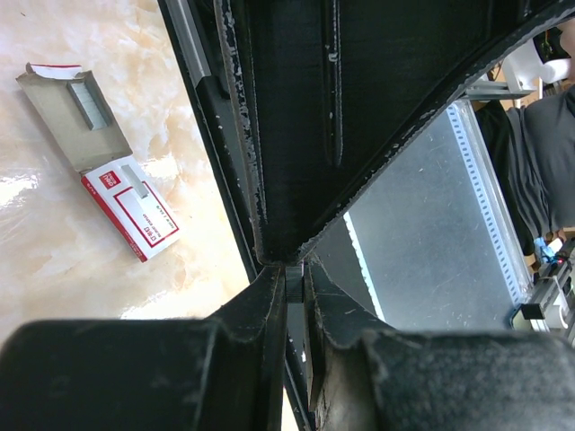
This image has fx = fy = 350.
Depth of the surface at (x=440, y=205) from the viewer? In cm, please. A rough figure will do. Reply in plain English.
The surface at (x=440, y=205) is at a depth of 53 centimetres.
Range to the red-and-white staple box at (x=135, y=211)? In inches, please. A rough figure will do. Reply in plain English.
The depth of the red-and-white staple box at (x=135, y=211) is 9 inches.
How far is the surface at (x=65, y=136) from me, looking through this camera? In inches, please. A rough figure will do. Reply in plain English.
The camera sees the surface at (x=65, y=136) at a depth of 9 inches.
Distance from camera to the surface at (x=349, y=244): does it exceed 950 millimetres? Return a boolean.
false
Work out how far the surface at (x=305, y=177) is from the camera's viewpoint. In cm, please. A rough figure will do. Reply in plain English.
From the lens, the surface at (x=305, y=177) is about 9 centimetres away.
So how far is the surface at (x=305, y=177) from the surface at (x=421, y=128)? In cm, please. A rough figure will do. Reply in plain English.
Taking depth into account, the surface at (x=305, y=177) and the surface at (x=421, y=128) are 3 centimetres apart.
